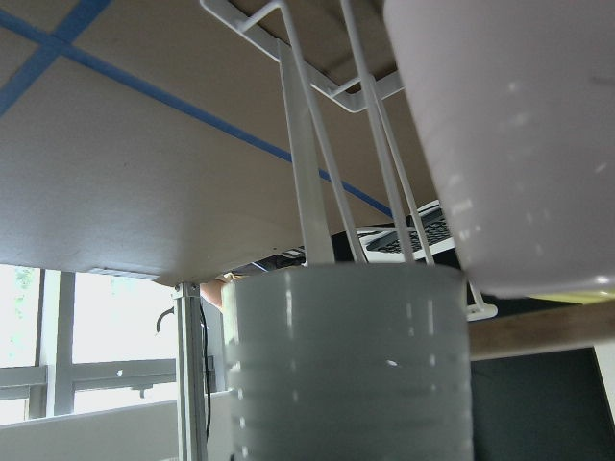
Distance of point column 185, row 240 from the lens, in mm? 543 mm
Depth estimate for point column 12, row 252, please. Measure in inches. 20.1 in
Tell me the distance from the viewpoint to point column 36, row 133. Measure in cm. 29.5 cm
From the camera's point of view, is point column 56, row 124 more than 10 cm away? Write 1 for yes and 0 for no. 1
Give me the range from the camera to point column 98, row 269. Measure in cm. 61.4 cm
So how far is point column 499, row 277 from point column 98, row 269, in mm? 614 mm
